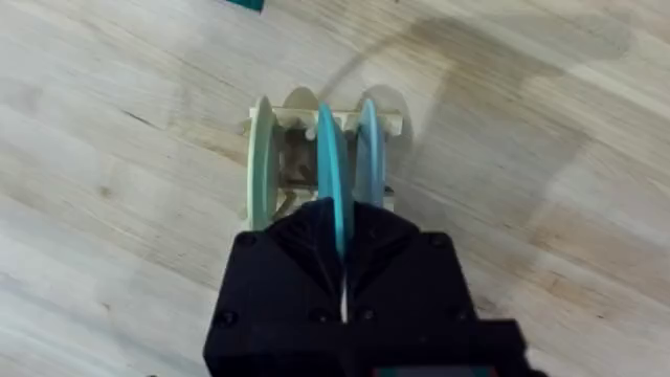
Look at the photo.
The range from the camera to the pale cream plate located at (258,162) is 227 millimeters.
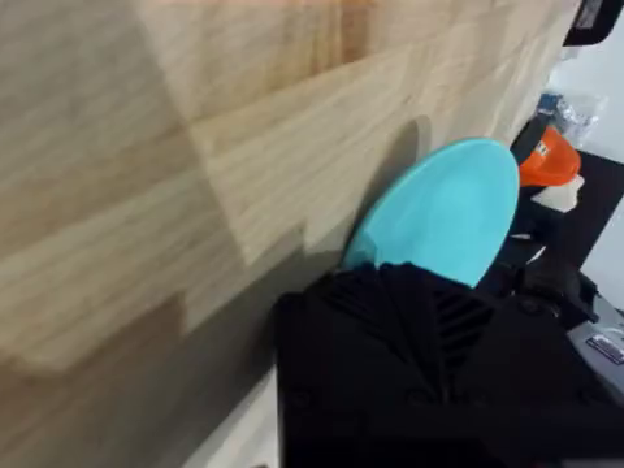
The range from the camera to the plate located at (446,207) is 212 millimeters.
